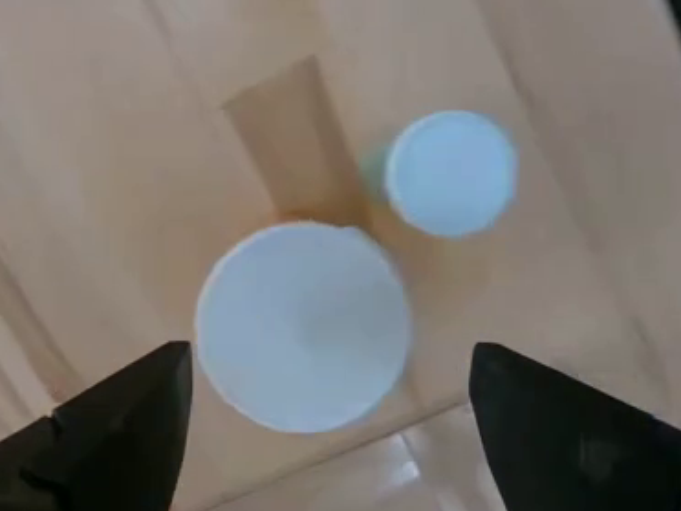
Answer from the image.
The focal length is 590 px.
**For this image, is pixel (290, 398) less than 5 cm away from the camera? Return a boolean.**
false

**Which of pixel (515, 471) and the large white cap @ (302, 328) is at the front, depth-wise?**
pixel (515, 471)

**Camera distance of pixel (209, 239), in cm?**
about 18 cm

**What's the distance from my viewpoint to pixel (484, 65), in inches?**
about 7 in

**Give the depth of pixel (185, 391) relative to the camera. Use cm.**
about 10 cm

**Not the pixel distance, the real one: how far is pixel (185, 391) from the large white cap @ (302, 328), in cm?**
about 3 cm

